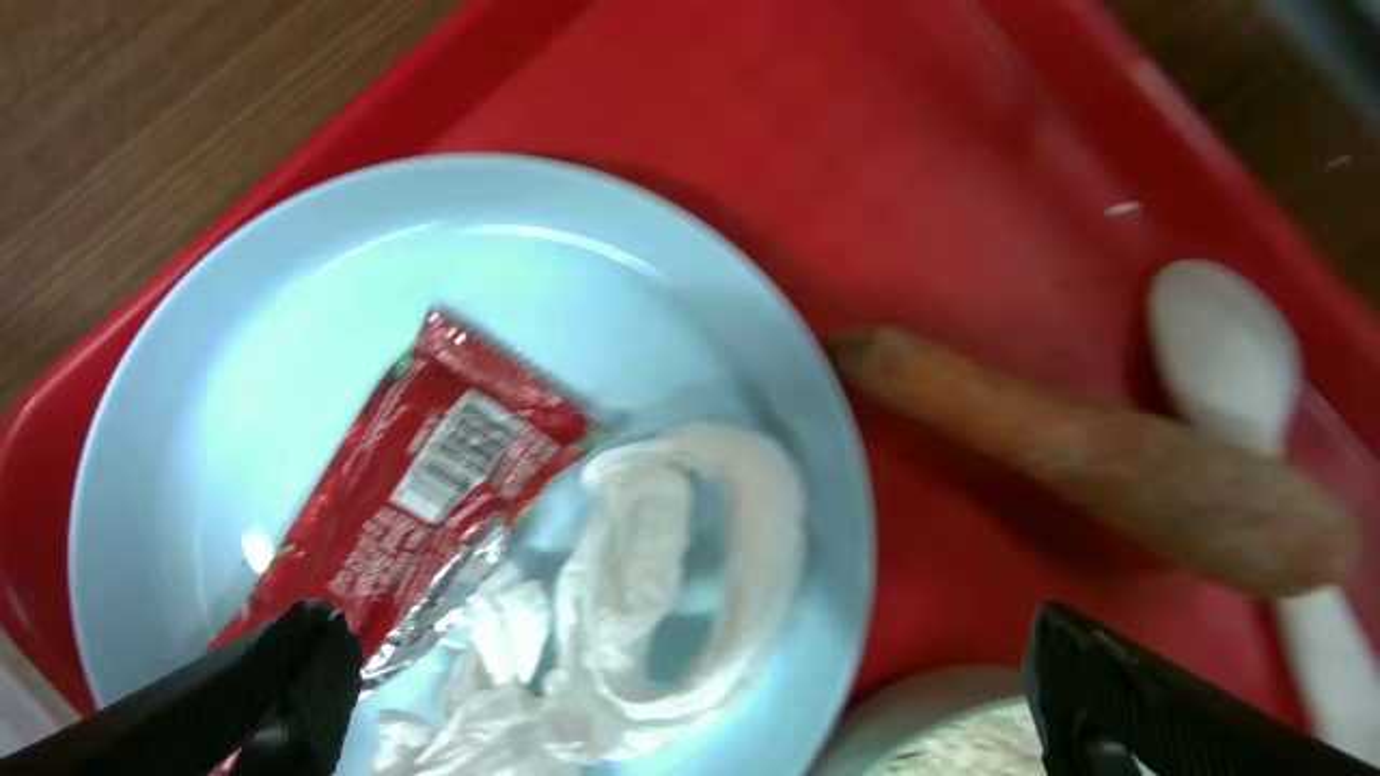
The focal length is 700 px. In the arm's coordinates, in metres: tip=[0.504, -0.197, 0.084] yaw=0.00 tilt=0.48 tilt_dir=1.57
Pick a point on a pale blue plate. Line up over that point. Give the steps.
Pale blue plate: pixel (324, 281)
Going straight down, the gripper lands at: (686, 530)
Offset right in the image ≈ -0.093 m
Offset up in the image ≈ 0.062 m
Image right, in the arm's axes = (cos(yaw), sin(yaw)) = (cos(0.00), sin(0.00)) = (1.000, 0.000)
Image up, in the arm's axes = (-sin(yaw), cos(yaw)) = (0.000, 1.000)
Move = offset right × image right + offset up × image up = -0.093 × (1.000, 0.000) + 0.062 × (0.000, 1.000) = (-0.093, 0.062) m
Target = tip + move = (0.504, -0.197) + (-0.093, 0.062) = (0.411, -0.135) m
Distance to move = √((-0.093)² + 0.062²) = 0.112 m
Lined up before the move (within 0.02 m)? 0.112 ≥ 0.02, so no
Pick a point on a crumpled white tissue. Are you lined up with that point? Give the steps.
Crumpled white tissue: pixel (645, 563)
Going straight down, the gripper lands at: (686, 530)
Offset right in the image ≈ -0.010 m
Offset up in the image ≈ -0.009 m
Image right, in the arm's axes = (cos(yaw), sin(yaw)) = (cos(0.00), sin(0.00)) = (1.000, 0.000)
Image up, in the arm's axes = (-sin(yaw), cos(yaw)) = (0.000, 1.000)
Move = offset right × image right + offset up × image up = -0.010 × (1.000, 0.000) + (-0.009) × (0.000, 1.000) = (-0.010, -0.009) m
Target = tip + move = (0.504, -0.197) + (-0.010, -0.009) = (0.494, -0.206) m
Distance to move = √((-0.010)² + (-0.009)²) = 0.013 m
Lined up (within 0.02 m)? 0.013 < 0.02, so yes
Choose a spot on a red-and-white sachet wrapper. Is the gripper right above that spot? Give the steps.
Red-and-white sachet wrapper: pixel (432, 486)
Going straight down, the gripper lands at: (686, 530)
Offset right in the image ≈ -0.061 m
Offset up in the image ≈ 0.011 m
Image right, in the arm's axes = (cos(yaw), sin(yaw)) = (cos(0.00), sin(0.00)) = (1.000, 0.000)
Image up, in the arm's axes = (-sin(yaw), cos(yaw)) = (0.000, 1.000)
Move = offset right × image right + offset up × image up = -0.061 × (1.000, 0.000) + 0.011 × (0.000, 1.000) = (-0.061, 0.011) m
Target = tip + move = (0.504, -0.197) + (-0.061, 0.011) = (0.443, -0.186) m
Distance to move = √((-0.061)² + 0.011²) = 0.062 m
Lined up (within 0.02 m)? 0.062 ≥ 0.02, so no
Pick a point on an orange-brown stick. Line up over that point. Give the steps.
Orange-brown stick: pixel (1100, 451)
Going straight down, the gripper lands at: (686, 530)
Offset right in the image ≈ 0.095 m
Offset up in the image ≈ 0.022 m
Image right, in the arm's axes = (cos(yaw), sin(yaw)) = (cos(0.00), sin(0.00)) = (1.000, 0.000)
Image up, in the arm's axes = (-sin(yaw), cos(yaw)) = (0.000, 1.000)
Move = offset right × image right + offset up × image up = 0.095 × (1.000, 0.000) + 0.022 × (0.000, 1.000) = (0.095, 0.022) m
Target = tip + move = (0.504, -0.197) + (0.095, 0.022) = (0.599, -0.175) m
Distance to move = √(0.095² + 0.022²) = 0.098 m
Lined up before the move (within 0.02 m)? 0.098 ≥ 0.02, so no
